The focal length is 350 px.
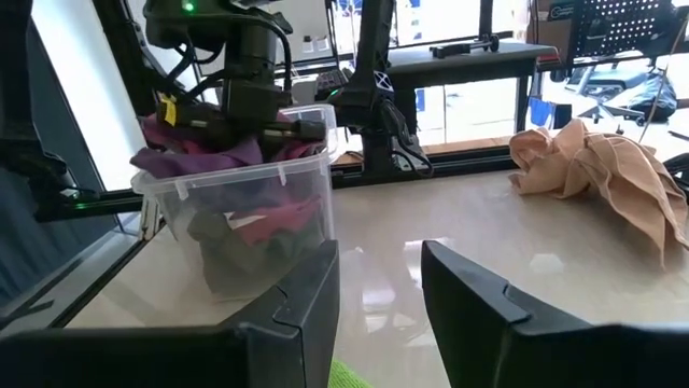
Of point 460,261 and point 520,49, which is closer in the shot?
point 460,261

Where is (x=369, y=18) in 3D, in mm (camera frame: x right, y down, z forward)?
(29, -258, 508)

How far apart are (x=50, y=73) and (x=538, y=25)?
9.263 feet

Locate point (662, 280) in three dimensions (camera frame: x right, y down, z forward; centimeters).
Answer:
(28.9, 7.9, 32.0)

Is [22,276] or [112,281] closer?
[112,281]

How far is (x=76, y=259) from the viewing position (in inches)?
82.74

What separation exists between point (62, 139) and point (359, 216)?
2.320 metres

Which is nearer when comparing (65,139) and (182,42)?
(182,42)

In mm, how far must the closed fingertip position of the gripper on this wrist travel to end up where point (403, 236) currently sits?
339

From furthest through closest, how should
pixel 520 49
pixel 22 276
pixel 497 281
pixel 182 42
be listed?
pixel 22 276 > pixel 520 49 > pixel 182 42 > pixel 497 281

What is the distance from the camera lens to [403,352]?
287 millimetres

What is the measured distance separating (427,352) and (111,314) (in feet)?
1.104

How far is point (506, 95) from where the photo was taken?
3062mm

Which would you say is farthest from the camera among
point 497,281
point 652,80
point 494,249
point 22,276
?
point 652,80

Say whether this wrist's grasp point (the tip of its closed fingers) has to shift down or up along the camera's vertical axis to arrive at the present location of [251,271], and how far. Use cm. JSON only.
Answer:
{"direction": "down", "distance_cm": 6.0}

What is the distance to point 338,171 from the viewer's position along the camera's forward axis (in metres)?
0.622

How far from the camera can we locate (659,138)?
276.8 centimetres

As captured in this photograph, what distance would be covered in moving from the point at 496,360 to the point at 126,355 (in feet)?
0.186

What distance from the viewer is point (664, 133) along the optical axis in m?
2.837

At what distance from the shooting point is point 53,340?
35 millimetres

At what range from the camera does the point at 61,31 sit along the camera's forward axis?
2.186 meters

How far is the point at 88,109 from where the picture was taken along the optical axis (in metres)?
2.391

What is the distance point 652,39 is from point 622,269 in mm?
2313

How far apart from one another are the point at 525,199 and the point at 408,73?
1.593 feet

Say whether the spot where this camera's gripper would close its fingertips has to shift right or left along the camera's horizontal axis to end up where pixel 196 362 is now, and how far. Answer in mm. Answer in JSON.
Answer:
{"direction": "left", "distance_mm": 26}

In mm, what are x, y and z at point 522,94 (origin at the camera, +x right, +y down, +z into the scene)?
(1200, -702, 2411)

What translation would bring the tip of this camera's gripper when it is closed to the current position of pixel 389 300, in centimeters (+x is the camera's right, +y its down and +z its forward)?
(2.8, 8.5, 23.5)
